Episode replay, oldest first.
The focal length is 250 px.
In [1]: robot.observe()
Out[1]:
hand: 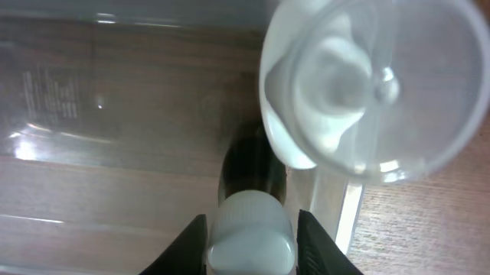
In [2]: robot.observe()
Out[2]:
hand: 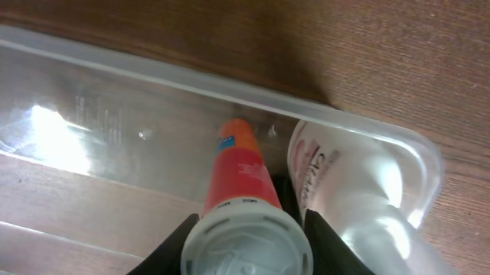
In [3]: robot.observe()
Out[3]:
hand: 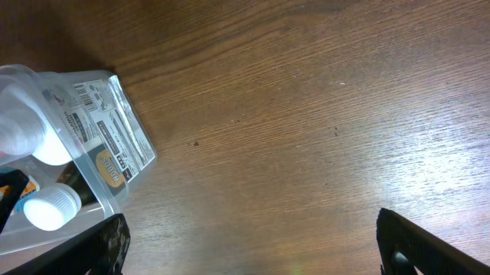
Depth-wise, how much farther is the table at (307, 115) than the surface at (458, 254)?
about 17.4 cm
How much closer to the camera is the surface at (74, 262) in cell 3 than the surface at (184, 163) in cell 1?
13.3 cm
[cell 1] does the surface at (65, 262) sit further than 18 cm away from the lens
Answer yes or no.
yes
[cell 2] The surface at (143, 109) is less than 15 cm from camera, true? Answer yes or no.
no
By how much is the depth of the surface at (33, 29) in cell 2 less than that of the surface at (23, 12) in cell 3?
5.4 cm
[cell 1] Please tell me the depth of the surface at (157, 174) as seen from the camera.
about 20.3 cm
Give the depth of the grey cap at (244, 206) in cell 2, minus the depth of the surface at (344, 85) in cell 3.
-15.0 cm
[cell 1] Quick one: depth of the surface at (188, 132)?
about 19.3 cm
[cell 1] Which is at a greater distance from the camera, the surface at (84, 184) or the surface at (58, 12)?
the surface at (84, 184)
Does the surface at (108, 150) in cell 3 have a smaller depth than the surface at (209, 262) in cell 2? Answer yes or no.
no
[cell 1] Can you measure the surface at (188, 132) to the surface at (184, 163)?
about 2.5 cm
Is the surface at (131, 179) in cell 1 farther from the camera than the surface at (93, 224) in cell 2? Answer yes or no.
no
